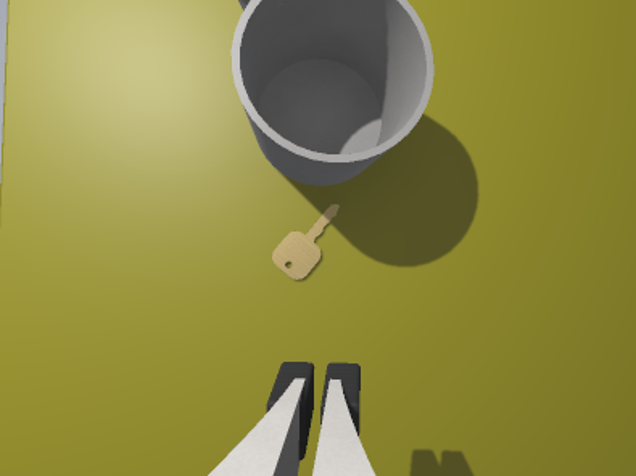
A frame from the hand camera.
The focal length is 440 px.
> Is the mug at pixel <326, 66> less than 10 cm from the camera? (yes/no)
no
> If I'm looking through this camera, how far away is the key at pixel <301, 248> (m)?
About 0.261 m from the camera.
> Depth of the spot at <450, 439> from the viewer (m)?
The depth is 0.272 m.
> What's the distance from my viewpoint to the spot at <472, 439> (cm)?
Roughly 27.3 cm from the viewpoint.
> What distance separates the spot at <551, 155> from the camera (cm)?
Approximately 27.1 cm.
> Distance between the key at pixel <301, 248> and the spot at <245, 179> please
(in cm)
Around 5.2 cm, point to point.
